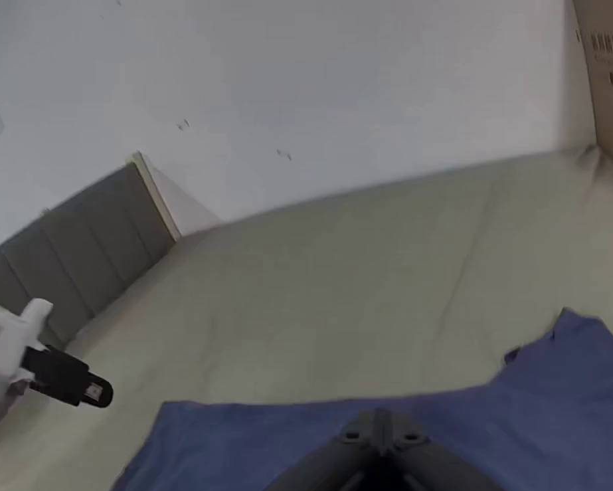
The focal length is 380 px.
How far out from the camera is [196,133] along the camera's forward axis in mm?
1271

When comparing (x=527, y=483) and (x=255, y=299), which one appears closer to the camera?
(x=527, y=483)

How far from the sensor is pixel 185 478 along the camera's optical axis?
393 mm

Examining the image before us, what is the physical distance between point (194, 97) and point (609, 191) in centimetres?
122.9

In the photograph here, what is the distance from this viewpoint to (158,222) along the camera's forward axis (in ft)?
4.66

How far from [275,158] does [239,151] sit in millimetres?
136

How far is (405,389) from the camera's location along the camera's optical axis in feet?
1.31

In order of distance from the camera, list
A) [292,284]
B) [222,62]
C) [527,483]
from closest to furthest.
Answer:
1. [527,483]
2. [292,284]
3. [222,62]

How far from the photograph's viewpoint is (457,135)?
37.92 inches

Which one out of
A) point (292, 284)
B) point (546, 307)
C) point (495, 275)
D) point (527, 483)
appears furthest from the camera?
point (292, 284)

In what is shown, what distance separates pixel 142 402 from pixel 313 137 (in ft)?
2.82

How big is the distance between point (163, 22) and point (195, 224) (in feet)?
2.52

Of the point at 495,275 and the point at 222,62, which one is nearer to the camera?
the point at 495,275

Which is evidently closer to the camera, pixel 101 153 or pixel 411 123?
pixel 411 123

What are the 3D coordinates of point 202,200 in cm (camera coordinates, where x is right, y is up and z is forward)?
(-39.5, 16.9, 140.7)

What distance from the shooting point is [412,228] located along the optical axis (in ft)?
2.47

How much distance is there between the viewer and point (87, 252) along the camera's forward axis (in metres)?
1.12

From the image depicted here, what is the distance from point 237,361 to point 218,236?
0.74m

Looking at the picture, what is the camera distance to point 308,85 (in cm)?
105.0

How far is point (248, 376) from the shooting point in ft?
1.76

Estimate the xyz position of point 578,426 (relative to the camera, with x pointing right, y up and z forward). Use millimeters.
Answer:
(239, -168, 254)

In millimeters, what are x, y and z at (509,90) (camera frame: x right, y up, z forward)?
(520, 422, 847)

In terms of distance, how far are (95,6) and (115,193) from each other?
0.75 meters
